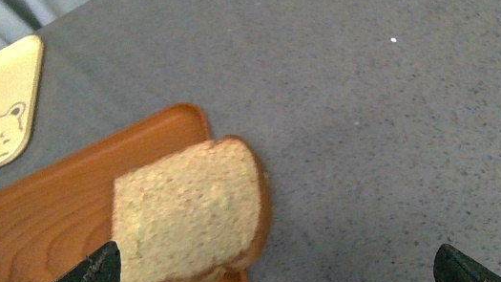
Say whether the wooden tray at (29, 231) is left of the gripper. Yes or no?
yes

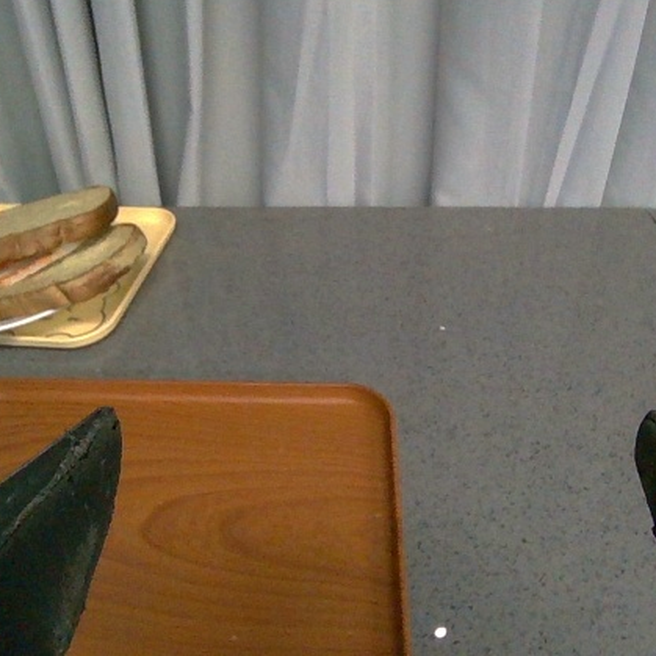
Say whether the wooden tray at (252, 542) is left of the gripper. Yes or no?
yes

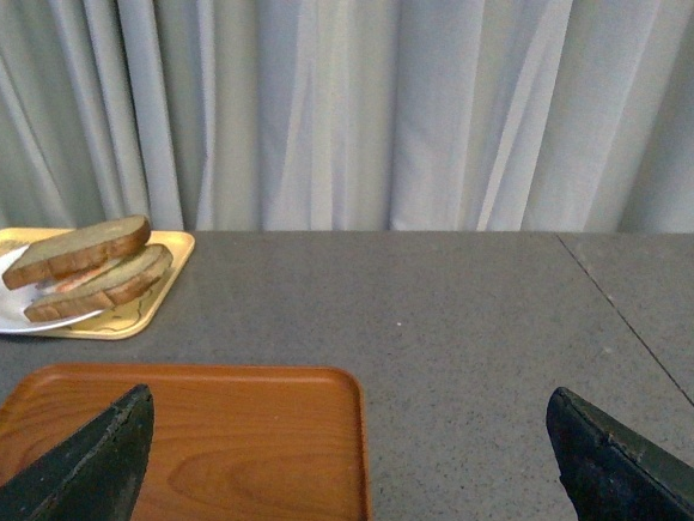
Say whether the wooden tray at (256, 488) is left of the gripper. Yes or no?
yes

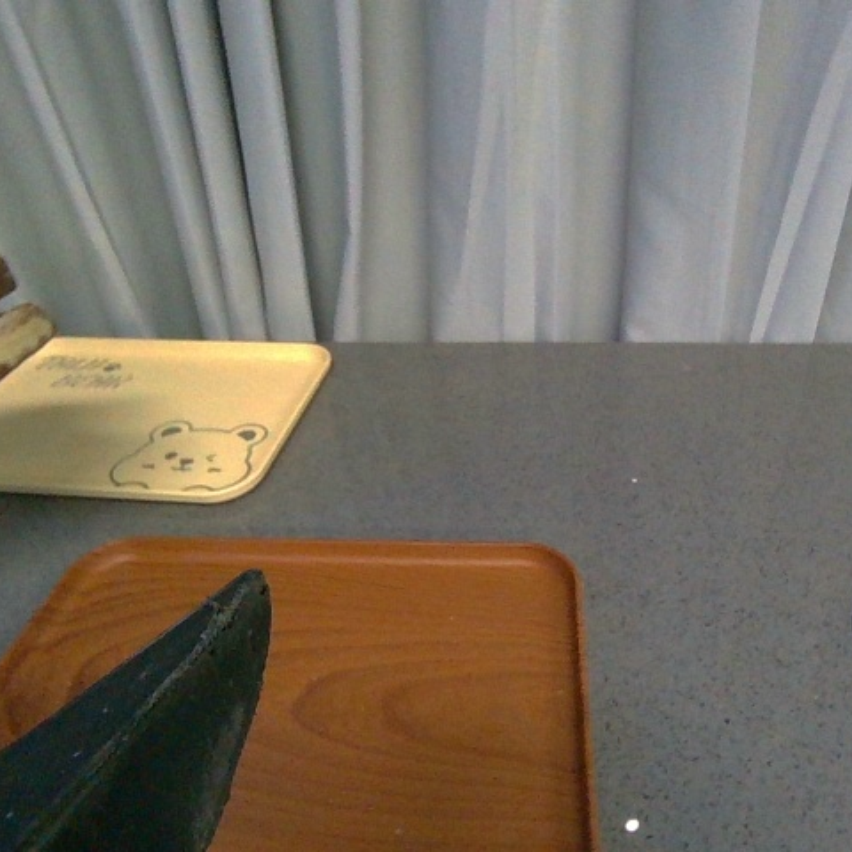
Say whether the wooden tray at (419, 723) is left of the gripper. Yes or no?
yes

